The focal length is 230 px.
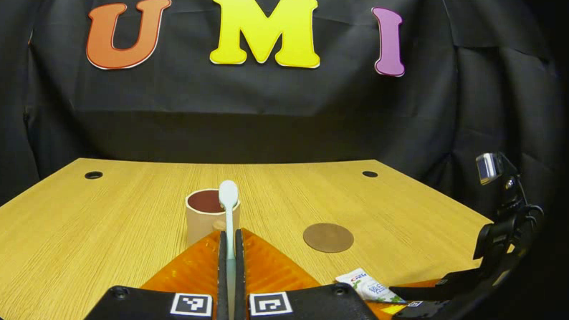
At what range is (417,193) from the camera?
59.7 centimetres

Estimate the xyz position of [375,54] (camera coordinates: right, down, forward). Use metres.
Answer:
(0.340, -0.397, 0.675)

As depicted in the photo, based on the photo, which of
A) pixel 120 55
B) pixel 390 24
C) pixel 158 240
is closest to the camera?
pixel 158 240

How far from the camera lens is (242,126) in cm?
65.1

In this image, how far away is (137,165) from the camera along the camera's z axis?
1.853 ft

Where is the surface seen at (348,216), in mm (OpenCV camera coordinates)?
(139, 135, 460)

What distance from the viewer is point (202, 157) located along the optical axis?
2.140 ft

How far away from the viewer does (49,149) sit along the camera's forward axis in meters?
0.484

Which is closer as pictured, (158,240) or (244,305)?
(244,305)

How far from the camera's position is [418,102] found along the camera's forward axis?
76.7 centimetres

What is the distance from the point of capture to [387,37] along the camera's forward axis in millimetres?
655

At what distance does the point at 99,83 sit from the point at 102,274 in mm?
623

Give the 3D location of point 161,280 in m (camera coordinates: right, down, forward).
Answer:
(-0.052, 0.065, 0.081)

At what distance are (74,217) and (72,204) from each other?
0.055 meters

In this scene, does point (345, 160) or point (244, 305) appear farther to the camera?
point (345, 160)

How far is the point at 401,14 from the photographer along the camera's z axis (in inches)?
25.92

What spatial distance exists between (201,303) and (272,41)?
717 millimetres

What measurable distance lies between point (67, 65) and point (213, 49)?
50.5 cm

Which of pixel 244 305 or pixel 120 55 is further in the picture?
pixel 120 55

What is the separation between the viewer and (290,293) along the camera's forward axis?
76mm

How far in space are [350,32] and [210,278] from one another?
829mm

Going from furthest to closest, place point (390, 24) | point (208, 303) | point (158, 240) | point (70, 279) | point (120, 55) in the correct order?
point (390, 24) > point (120, 55) > point (158, 240) > point (70, 279) > point (208, 303)

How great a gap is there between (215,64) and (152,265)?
59.3 cm
